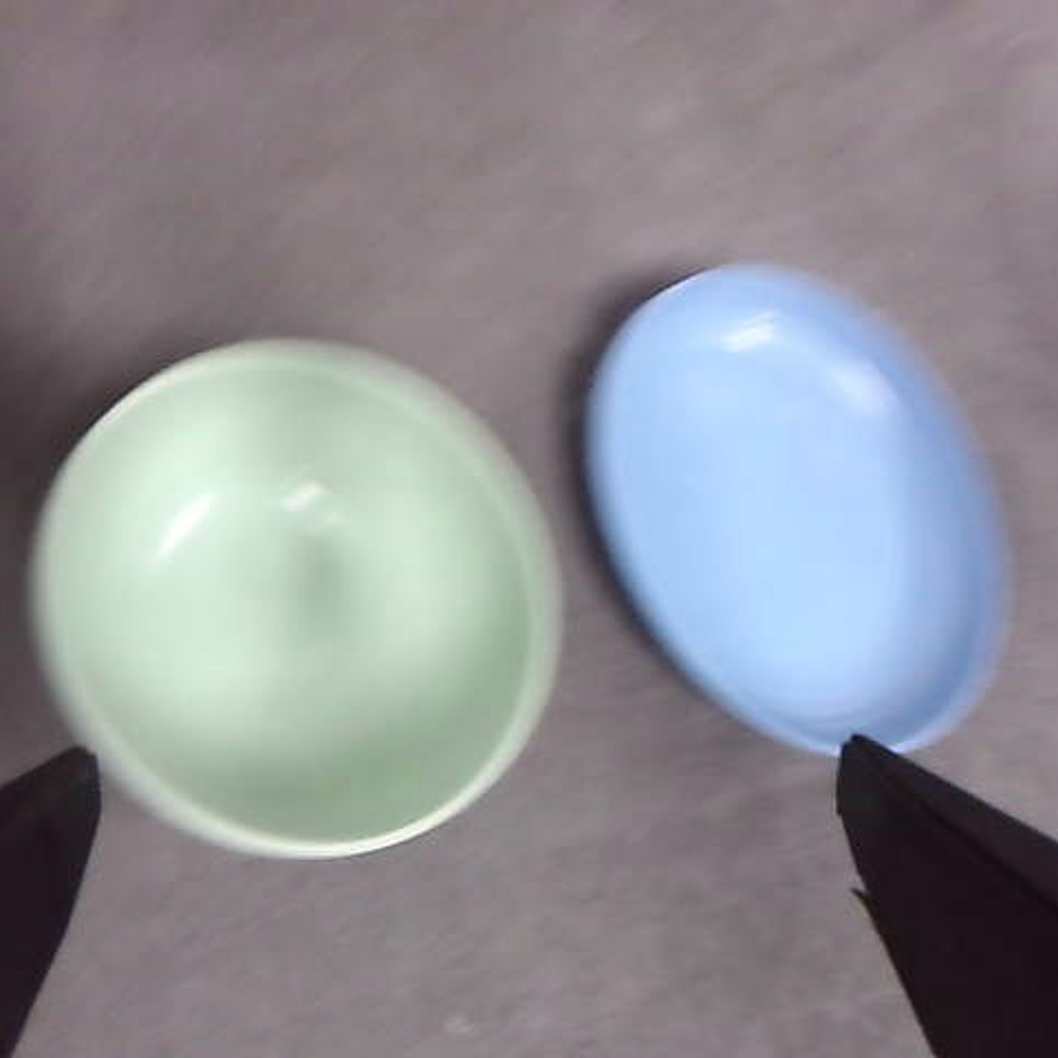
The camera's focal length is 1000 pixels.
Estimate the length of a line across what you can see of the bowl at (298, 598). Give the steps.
Physical span ≈ 14.0 cm
Edges: (153, 377), (437, 823)
Span in the image = √((437 − 153)² + (823 − 377)²) = 529 px
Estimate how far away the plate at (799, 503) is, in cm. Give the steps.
Physical span ≈ 20.2 cm
Edges: (675, 285), (921, 746)
Span in the image = √((921 − 675)² + (746 − 285)²) = 523 px
Depth = focal length × physical span / span in the image = 1000 × 20.2 / 523 = 38.6 cm
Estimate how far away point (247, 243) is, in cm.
34.4
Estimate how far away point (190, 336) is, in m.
0.326
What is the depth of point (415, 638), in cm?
31.4
